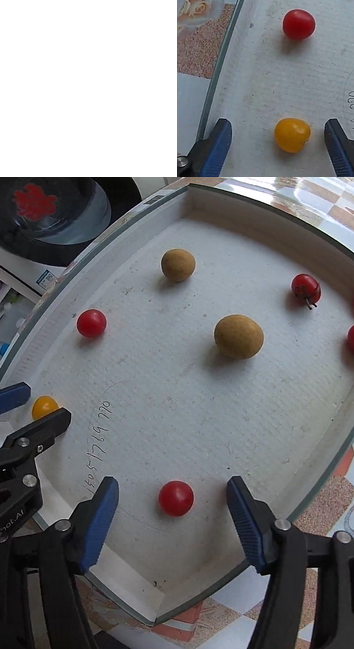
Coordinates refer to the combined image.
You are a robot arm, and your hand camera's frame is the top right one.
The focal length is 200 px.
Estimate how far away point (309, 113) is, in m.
0.130
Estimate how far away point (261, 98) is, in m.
0.135
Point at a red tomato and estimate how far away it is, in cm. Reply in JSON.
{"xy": [298, 24], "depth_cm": 12.6}
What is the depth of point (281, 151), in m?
0.127
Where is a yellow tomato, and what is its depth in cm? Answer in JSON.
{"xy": [292, 135], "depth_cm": 11.2}
